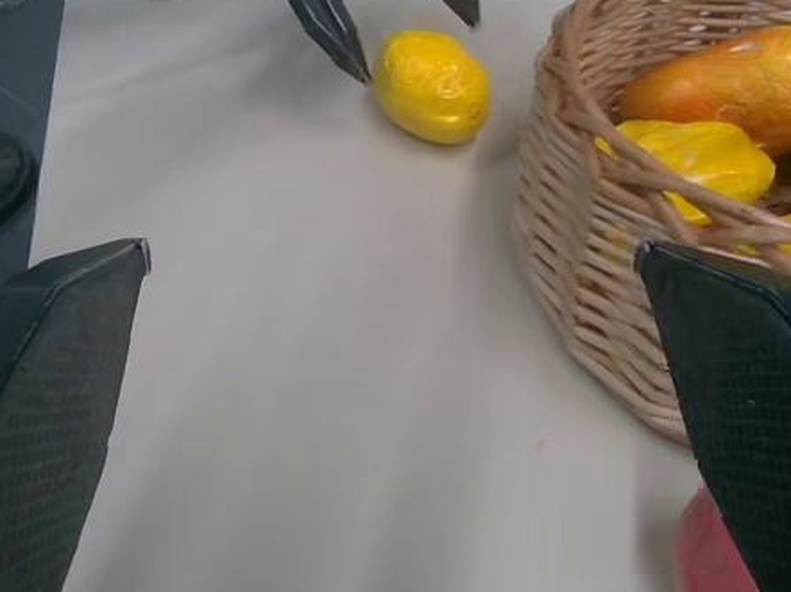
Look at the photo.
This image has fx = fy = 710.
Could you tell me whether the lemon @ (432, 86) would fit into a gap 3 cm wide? No.
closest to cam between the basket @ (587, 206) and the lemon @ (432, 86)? The basket.
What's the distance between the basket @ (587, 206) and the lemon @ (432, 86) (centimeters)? About 13.1 cm apart.
